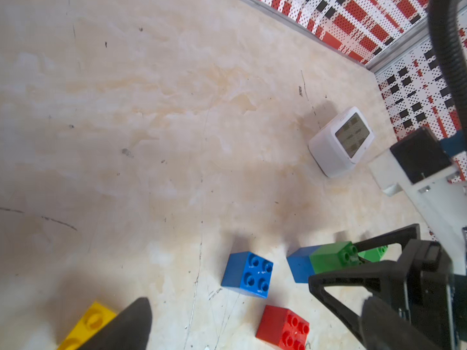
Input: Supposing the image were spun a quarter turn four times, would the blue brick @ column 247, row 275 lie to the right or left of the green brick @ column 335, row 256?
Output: left
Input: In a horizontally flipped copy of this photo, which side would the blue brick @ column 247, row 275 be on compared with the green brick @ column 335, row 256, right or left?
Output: right
